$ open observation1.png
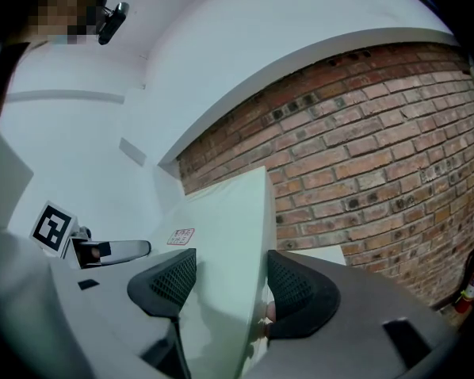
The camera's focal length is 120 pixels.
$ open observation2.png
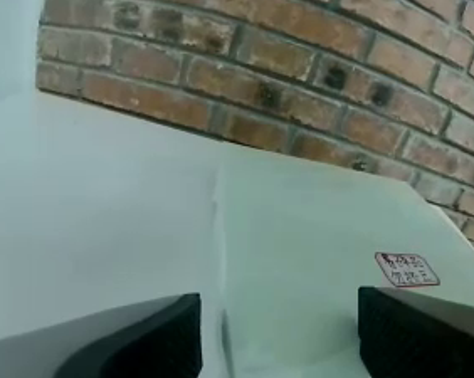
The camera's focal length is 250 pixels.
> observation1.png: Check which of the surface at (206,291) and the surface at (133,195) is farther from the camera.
the surface at (133,195)
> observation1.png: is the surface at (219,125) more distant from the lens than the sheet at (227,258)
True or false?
true
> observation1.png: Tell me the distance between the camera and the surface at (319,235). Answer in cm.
39.0 cm
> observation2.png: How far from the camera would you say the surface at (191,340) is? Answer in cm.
7.9 cm
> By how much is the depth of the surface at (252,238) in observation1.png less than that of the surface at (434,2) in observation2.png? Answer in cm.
14.3 cm
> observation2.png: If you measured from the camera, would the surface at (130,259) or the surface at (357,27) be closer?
the surface at (130,259)
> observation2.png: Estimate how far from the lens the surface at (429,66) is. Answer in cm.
28.7 cm
